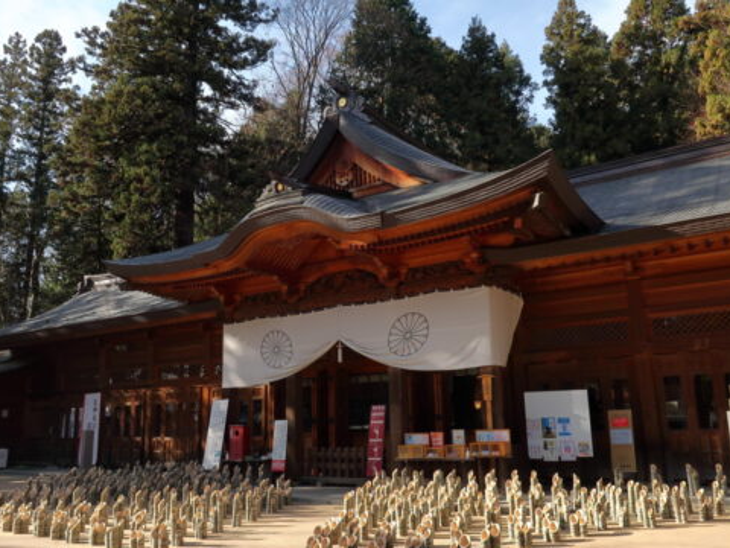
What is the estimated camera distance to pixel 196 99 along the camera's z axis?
80.6ft

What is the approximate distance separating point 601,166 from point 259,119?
19.3 metres

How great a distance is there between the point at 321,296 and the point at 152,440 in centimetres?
642

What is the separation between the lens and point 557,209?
29.8 ft

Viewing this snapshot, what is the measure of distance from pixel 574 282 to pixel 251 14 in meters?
20.0

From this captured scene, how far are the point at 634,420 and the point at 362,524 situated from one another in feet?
17.9

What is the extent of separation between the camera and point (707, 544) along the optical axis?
552 cm

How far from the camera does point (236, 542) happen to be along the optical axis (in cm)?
655

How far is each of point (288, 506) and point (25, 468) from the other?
464 inches

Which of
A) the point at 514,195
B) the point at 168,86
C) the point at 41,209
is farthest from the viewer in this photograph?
the point at 41,209

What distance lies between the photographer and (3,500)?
9.44 meters

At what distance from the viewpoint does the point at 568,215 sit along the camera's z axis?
9.36 metres

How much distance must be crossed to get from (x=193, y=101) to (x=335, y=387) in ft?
50.2

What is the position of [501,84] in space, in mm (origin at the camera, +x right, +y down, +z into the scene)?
(6308, -8778, 30295)

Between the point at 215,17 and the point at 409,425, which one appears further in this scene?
the point at 215,17

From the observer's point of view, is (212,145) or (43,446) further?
(212,145)

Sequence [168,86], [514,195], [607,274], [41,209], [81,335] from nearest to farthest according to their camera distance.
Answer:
[514,195] < [607,274] < [81,335] < [168,86] < [41,209]

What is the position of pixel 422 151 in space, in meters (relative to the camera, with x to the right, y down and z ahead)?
(1.21, -2.60, 13.88)

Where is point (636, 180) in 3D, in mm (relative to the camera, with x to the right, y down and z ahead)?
(5287, -1822, 12748)

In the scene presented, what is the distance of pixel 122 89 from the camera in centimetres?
2294

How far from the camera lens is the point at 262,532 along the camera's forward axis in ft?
23.5

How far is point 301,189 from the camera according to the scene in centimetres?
1062
